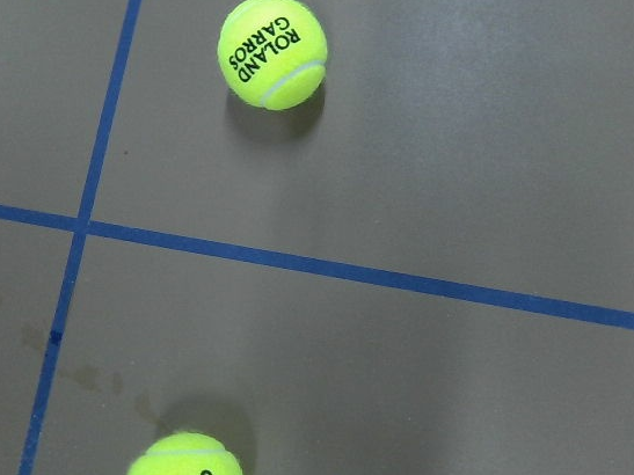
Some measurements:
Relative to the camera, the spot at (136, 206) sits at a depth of 380 mm.
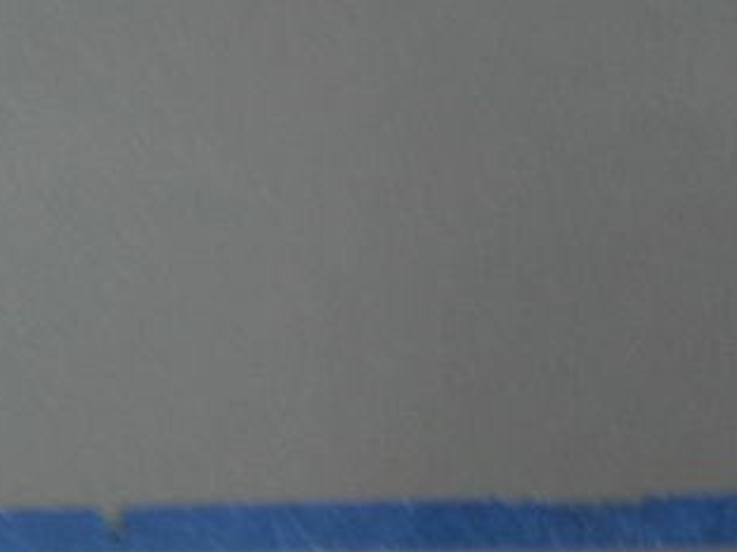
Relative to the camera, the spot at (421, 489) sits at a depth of 210 mm.
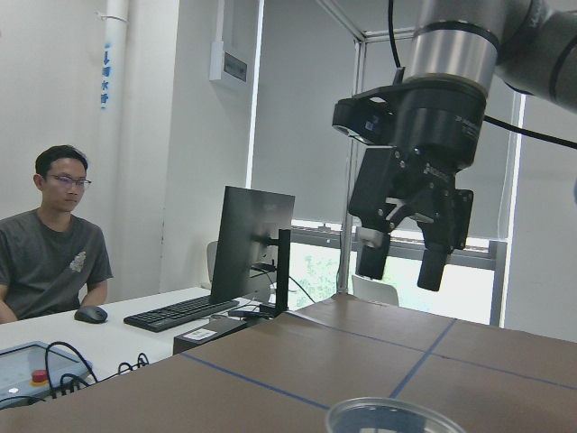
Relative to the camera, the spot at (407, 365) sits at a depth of 883 mm.
